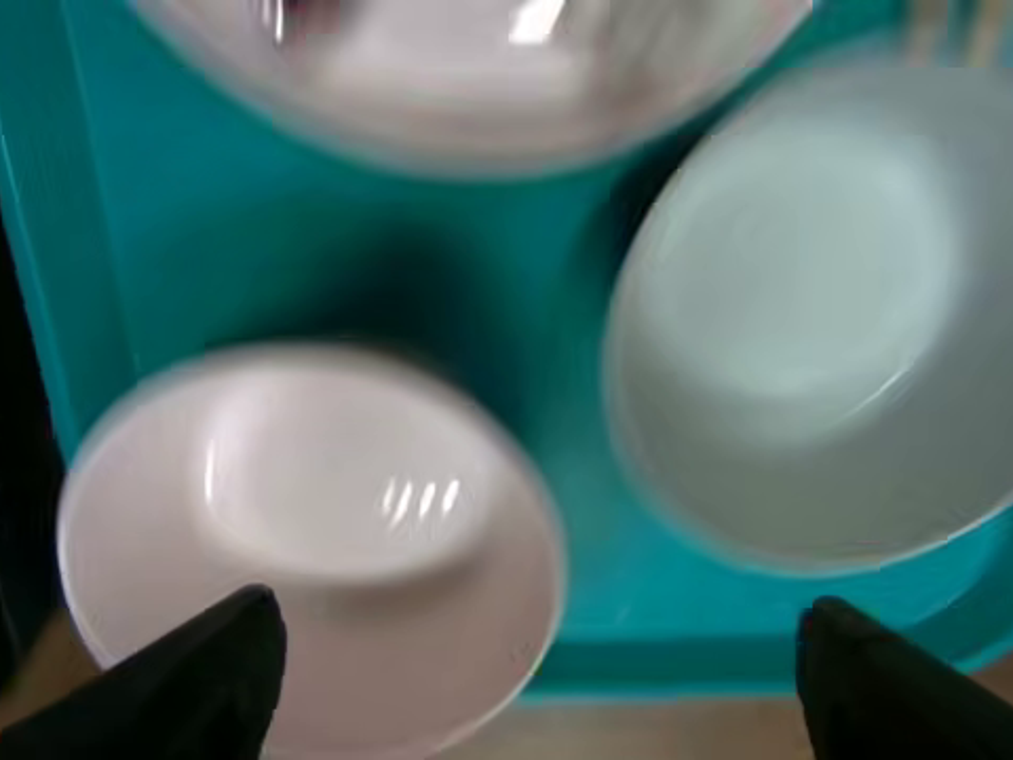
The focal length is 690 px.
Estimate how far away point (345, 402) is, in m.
0.189
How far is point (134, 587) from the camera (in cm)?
17.5
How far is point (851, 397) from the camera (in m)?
0.202
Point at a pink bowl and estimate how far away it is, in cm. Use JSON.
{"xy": [313, 537], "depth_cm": 21.0}
